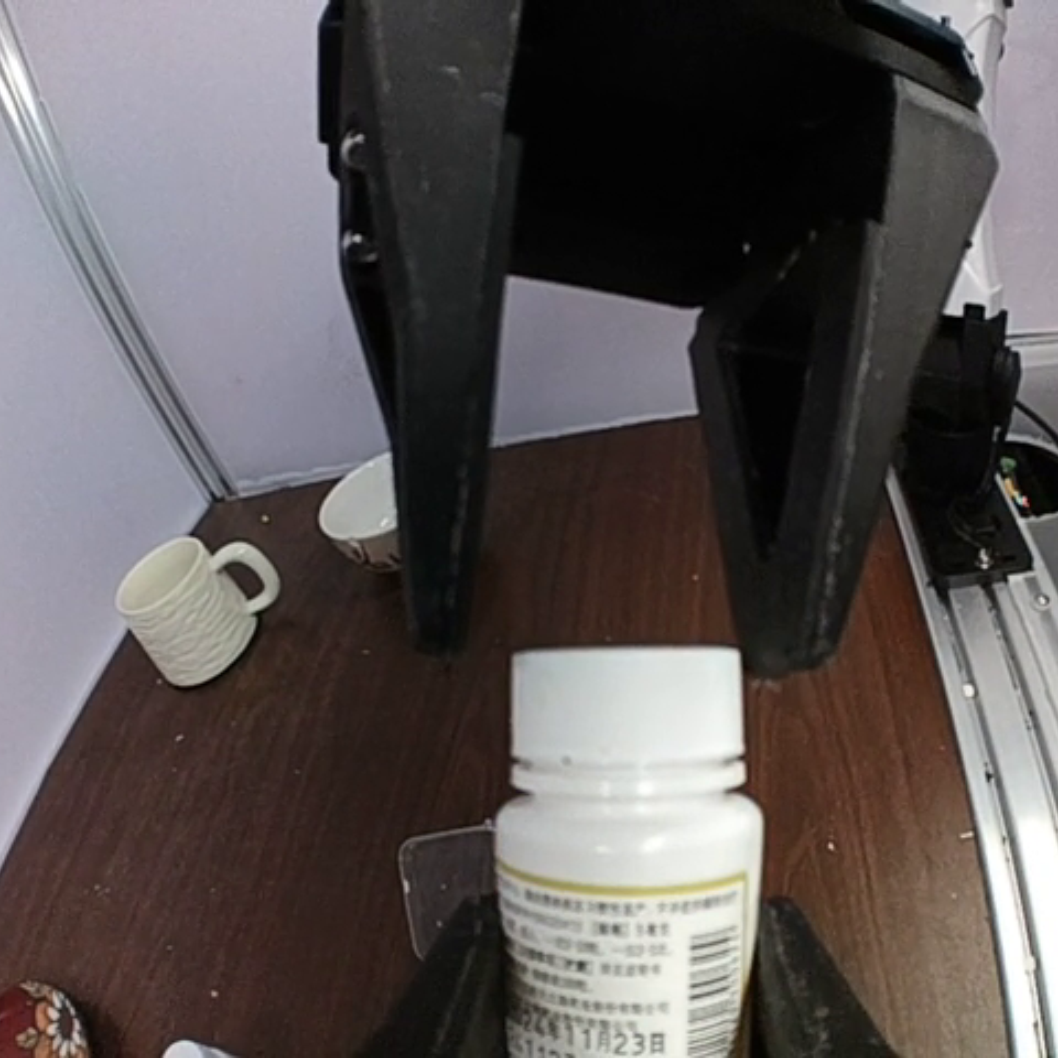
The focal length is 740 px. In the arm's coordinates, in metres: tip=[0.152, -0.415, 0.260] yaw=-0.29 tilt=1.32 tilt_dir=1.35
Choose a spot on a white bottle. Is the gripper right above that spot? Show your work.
White bottle: at (631, 838)
Where the gripper would land: (628, 936)
Gap right in the image ≈ 0.007 m
Gap up in the image ≈ 0.000 m
Image right, in the arm's axes = (cos(yaw), sin(yaw)) = (cos(-0.29), sin(-0.29)) = (0.958, -0.286)
Image up, in the arm's axes = (-sin(yaw), cos(yaw)) = (0.286, 0.958)
Move = gap right × image right + gap up × image up = 0.007 × (0.958, -0.286) + 0.000 × (0.286, 0.958) = (0.007, -0.002) m
Goal = tip + move = (0.152, -0.415) + (0.007, -0.002) = (0.159, -0.417) m
Length of the move = √(0.007² + (-0.002)²) = 0.007 m
Lined up (within 0.02 m)? 0.007 < 0.02, so yes
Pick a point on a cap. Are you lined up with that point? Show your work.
Cap: at (607, 706)
Where the gripper would land: (628, 936)
Gap right in the image ≈ 0.006 m, ignoring height (the point only appears left of the landing spot because of the viewpoint)
Gap up in the image ≈ 0.011 m
Image right, in the arm's axes = (cos(yaw), sin(yaw)) = (cos(-0.29), sin(-0.29)) = (0.958, -0.286)
Image up, in the arm's axes = (-sin(yaw), cos(yaw)) = (0.286, 0.958)
Move = gap right × image right + gap up × image up = 0.006 × (0.958, -0.286) + 0.011 × (0.286, 0.958) = (0.009, 0.009) m
Goal = tip + move = (0.152, -0.415) + (0.009, 0.009) = (0.161, -0.406) m
Length of the move = √(0.009² + 0.009²) = 0.013 m
Lined up (within 0.02 m)? 0.013 < 0.02, so yes
